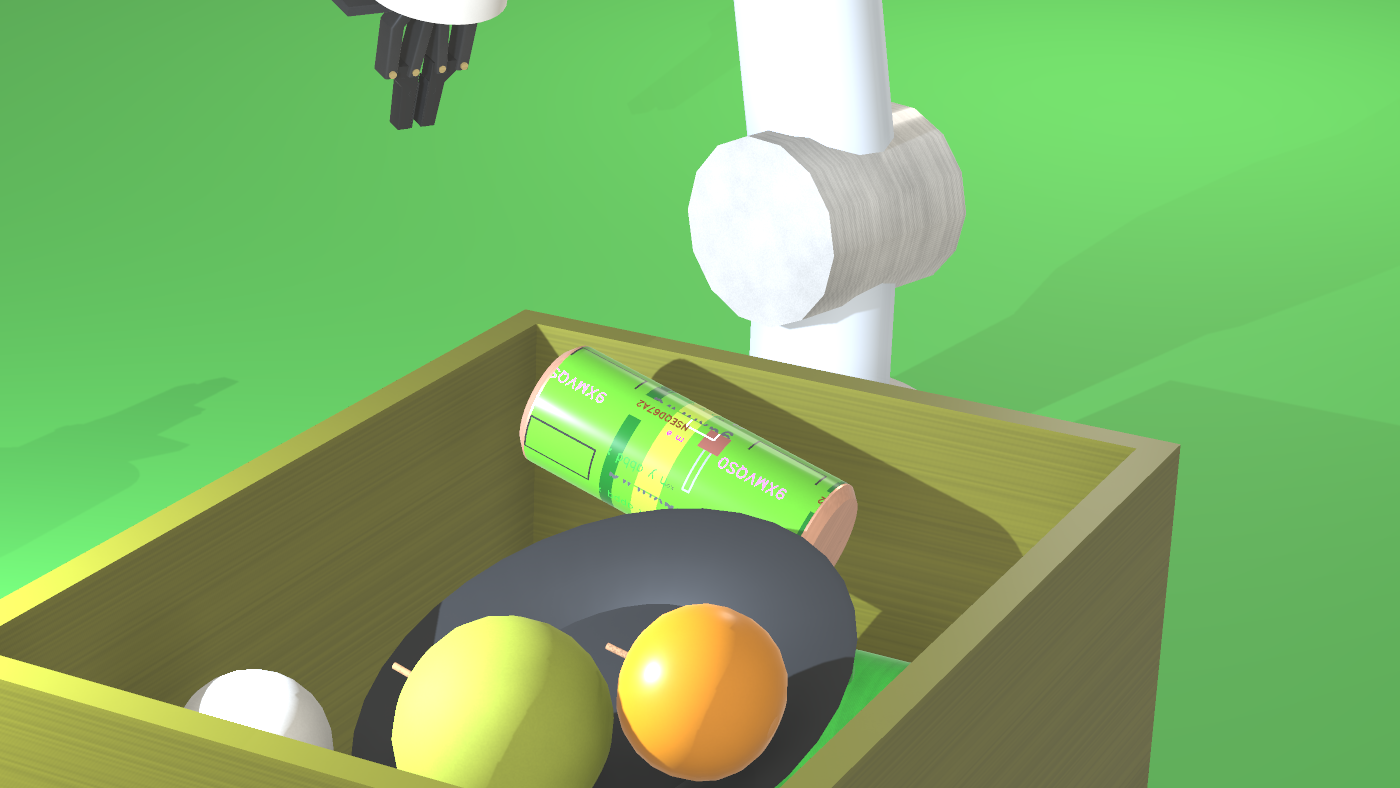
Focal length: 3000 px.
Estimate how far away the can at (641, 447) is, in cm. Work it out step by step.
Real size ≈ 14.0 cm
Endpoints: (533, 390), (841, 553)
Size in the image = sqrt((841 - 533)^2 + (553 - 390)^2) = 348 px
Depth = focal length * real size / size in the image = 3000 * 14.0 / 348 = 120.7 cm
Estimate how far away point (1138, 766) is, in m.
1.22
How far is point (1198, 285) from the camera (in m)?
1.91
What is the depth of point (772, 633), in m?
1.10
